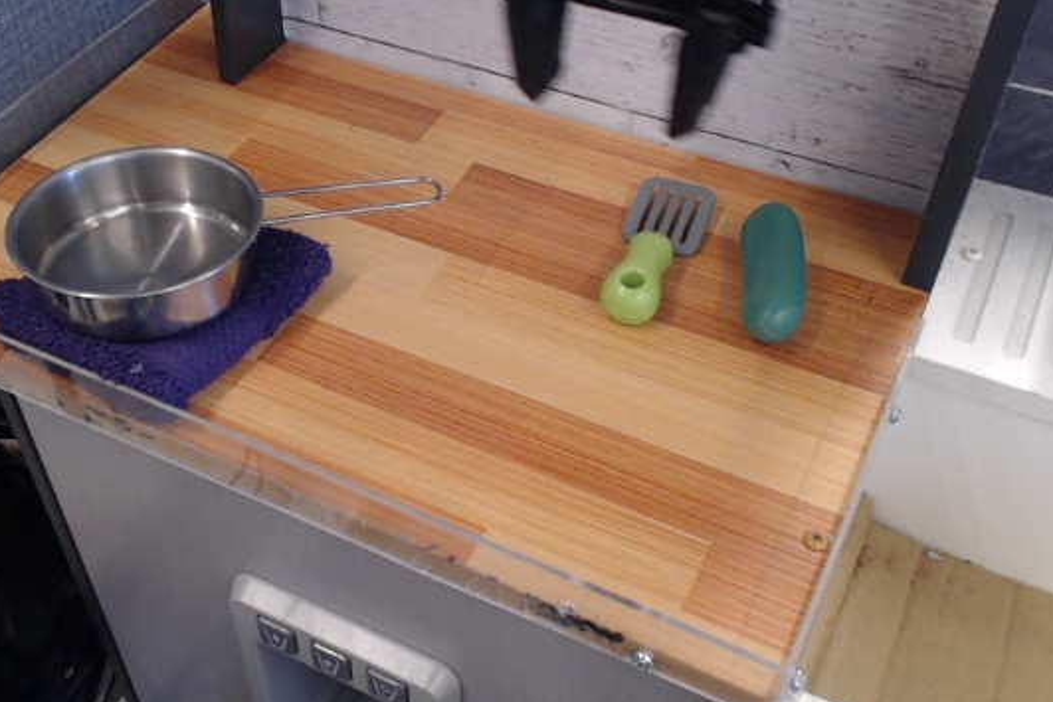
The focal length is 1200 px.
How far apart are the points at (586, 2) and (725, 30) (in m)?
0.052
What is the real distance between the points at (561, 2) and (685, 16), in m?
0.052
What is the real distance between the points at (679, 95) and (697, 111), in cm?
0.8
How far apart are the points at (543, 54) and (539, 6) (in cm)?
2.4
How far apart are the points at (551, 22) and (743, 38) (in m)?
0.070
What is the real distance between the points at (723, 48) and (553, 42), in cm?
7.1
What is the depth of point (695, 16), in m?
0.395
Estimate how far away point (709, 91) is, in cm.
41.1
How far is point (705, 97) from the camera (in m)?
0.413
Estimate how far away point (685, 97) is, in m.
0.415
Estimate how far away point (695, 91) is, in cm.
41.2
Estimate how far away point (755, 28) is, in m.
0.398
